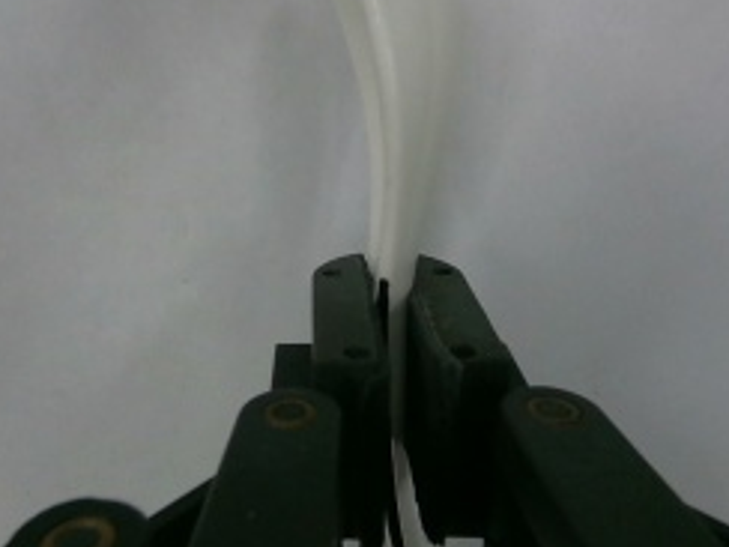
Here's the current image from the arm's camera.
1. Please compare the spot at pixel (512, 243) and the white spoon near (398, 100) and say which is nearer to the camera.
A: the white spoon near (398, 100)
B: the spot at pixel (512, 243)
A
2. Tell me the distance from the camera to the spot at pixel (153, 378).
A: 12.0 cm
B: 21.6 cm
A
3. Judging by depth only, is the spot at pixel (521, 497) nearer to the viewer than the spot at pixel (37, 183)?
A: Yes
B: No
A
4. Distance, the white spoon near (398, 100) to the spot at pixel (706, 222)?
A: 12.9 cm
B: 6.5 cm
B
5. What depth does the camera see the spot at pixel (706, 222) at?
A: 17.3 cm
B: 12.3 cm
B
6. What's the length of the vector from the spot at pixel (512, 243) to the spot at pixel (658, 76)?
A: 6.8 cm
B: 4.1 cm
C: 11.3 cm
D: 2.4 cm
B
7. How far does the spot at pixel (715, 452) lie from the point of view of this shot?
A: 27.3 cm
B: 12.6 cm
B
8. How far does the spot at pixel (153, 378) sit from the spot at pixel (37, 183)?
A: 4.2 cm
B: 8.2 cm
A
